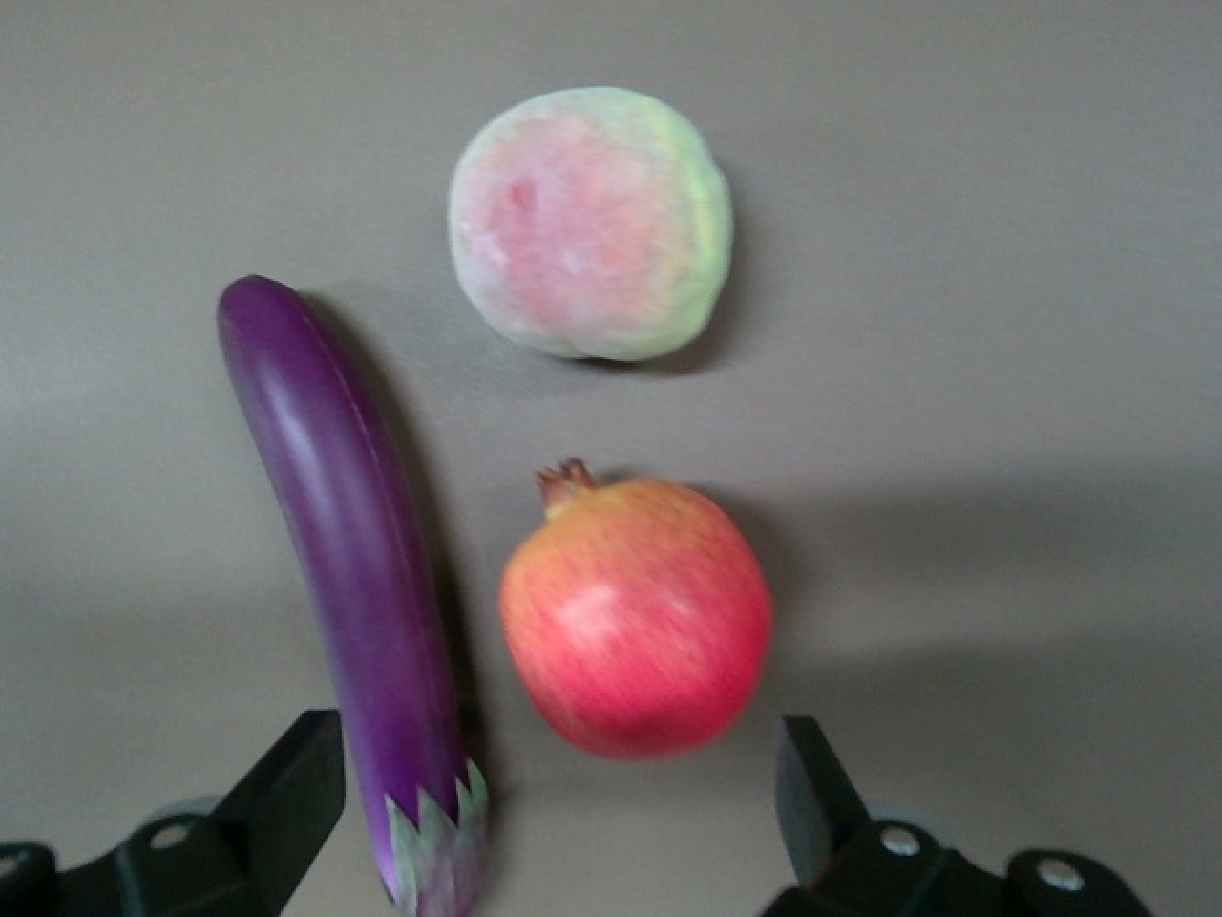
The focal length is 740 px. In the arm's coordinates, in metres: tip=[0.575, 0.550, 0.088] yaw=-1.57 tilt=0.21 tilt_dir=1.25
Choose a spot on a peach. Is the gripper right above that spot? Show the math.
Peach: at (592, 222)
Spot straight below the gripper: (585, 701)
Offset right in the image ≈ 0.003 m
Offset up in the image ≈ 0.116 m
Image right, in the arm's axes = (cos(yaw), sin(yaw)) = (cos(-1.57), sin(-1.57)) = (0.001, -1.000)
Image up, in the arm's axes = (-sin(yaw), cos(yaw)) = (1.000, 0.001)
Move = offset right · image right + offset up · image up = 0.003 · (0.001, -1.000) + 0.116 · (1.000, 0.001) = (0.116, -0.003) m
Target = tip + move = (0.575, 0.550) + (0.116, -0.003) = (0.691, 0.547) m
Length of the move = √(0.116² + (-0.003)²) = 0.116 m
Lined up (within 0.02 m)? 0.116 ≥ 0.02, so no
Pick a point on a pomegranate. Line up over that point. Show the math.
Pomegranate: at (636, 618)
Spot straight below the gripper: (585, 701)
Offset right in the image ≈ 0.013 m
Offset up in the image ≈ 0.021 m
Image right, in the arm's axes = (cos(yaw), sin(yaw)) = (cos(-1.57), sin(-1.57)) = (0.001, -1.000)
Image up, in the arm's axes = (-sin(yaw), cos(yaw)) = (1.000, 0.001)
Move = offset right · image right + offset up · image up = 0.013 · (0.001, -1.000) + 0.021 · (1.000, 0.001) = (0.021, -0.013) m
Target = tip + move = (0.575, 0.550) + (0.021, -0.013) = (0.596, 0.537) m
Length of the move = √(0.021² + (-0.013)²) = 0.025 m
Lined up to begin with (within 0.02 m)? 0.025 ≥ 0.02, so no
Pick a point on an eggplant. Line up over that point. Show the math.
Eggplant: at (344, 593)
Spot straight below the gripper: (585, 701)
Offset right in the image ≈ -0.083 m
Offset up in the image ≈ 0.017 m
Image right, in the arm's axes = (cos(yaw), sin(yaw)) = (cos(-1.57), sin(-1.57)) = (0.001, -1.000)
Image up, in the arm's axes = (-sin(yaw), cos(yaw)) = (1.000, 0.001)
Move = offset right · image right + offset up · image up = -0.083 · (0.001, -1.000) + 0.017 · (1.000, 0.001) = (0.017, 0.083) m
Target = tip + move = (0.575, 0.550) + (0.017, 0.083) = (0.592, 0.633) m
Length of the move = √(0.017² + 0.083²) = 0.085 m
Lined up to begin with (within 0.02 m)? 0.085 ≥ 0.02, so no
